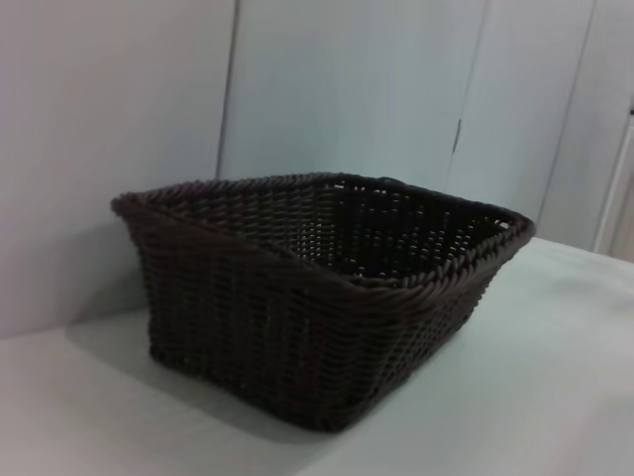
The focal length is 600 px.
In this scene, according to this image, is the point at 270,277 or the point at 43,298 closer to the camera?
the point at 270,277

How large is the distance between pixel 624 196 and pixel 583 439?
1.346 metres

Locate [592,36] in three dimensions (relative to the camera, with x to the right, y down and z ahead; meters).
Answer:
(0.573, -0.415, 1.236)

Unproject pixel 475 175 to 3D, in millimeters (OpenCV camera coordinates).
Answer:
(284, -113, 1039)

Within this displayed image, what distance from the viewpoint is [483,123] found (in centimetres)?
100.6

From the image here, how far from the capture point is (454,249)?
676 mm

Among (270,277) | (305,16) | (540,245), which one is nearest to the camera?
(270,277)

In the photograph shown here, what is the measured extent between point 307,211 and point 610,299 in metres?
0.490

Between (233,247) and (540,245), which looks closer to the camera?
(233,247)

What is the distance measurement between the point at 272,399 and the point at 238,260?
4.40 inches

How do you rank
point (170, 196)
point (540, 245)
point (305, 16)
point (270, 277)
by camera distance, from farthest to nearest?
point (540, 245) → point (305, 16) → point (170, 196) → point (270, 277)

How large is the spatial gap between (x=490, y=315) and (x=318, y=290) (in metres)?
0.418

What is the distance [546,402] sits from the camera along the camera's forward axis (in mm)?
538

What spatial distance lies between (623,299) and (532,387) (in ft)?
1.343

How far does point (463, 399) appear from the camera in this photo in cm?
52.0

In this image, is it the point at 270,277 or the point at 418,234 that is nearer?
the point at 270,277

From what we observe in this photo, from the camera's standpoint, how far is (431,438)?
453 mm

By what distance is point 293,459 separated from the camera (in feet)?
1.324

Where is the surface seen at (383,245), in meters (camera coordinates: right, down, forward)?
(0.087, 0.006, 0.715)

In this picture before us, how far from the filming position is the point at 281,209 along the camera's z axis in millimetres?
640

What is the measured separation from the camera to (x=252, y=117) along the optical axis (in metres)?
0.632

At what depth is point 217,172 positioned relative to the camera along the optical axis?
622 mm

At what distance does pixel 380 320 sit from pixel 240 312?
0.343ft
